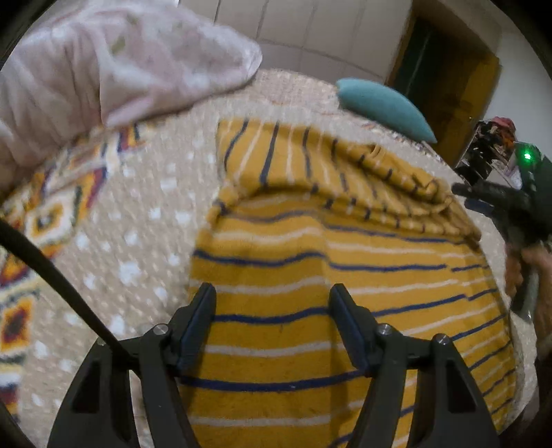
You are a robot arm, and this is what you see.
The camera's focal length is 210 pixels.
- Compute the depth of the spot at (106, 313) in camera coordinates.
- About 9.2 cm.
- For this image, determine the depth of the spot at (129, 203).
- I'd estimate 15.1 cm.
- distance from camera to the spot at (263, 403)?
- Somewhere near 7.7 cm.
- Which of the spot at (211, 373) or the spot at (348, 263) is the shorter distance from the camera?
- The spot at (211, 373) is nearer the lens.
- Given the spot at (398, 188) and the spot at (301, 91), return the one farther from the camera.
- I think the spot at (301, 91).
- Not the pixel distance, the real one: how far is the spot at (263, 403) from the spot at (348, 263)?
- Looks like 11.7 cm.
- What's the spatial distance between the spot at (398, 188) and the spot at (129, 203)?
- It's about 29.8 cm.
